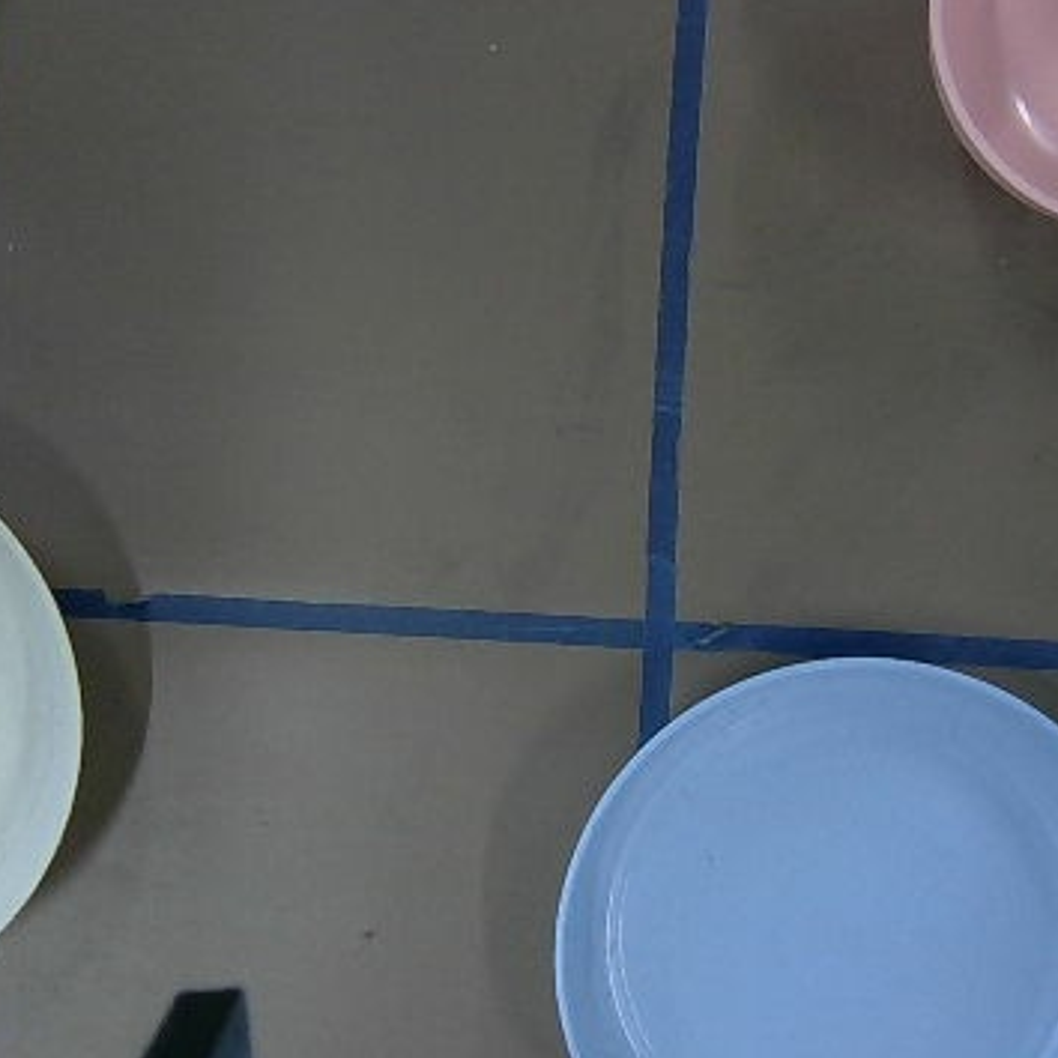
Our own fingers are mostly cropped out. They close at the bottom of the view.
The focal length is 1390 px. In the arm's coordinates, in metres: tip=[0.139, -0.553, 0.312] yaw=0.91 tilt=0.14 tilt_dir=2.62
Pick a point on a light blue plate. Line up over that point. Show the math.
Light blue plate: pixel (859, 889)
Spot straight below the gripper: (620, 706)
Offset right in the image ~ 0.080 m
Offset up in the image ~ -0.064 m
Image right, in the arm's axes = (cos(yaw), sin(yaw)) = (cos(0.91), sin(0.91)) = (0.614, 0.790)
Image up, in the arm's axes = (-sin(yaw), cos(yaw)) = (-0.790, 0.614)
Move = offset right * image right + offset up * image up = 0.080 * (0.614, 0.790) + (-0.064) * (-0.790, 0.614) = (0.100, 0.024) m
New position = tip + move = (0.139, -0.553) + (0.100, 0.024) = (0.239, -0.529) m
Length of the move = sqrt(0.100**2 + 0.024**2) = 0.103 m
Lined up already (within 0.02 m)? 0.103 >= 0.02, so no
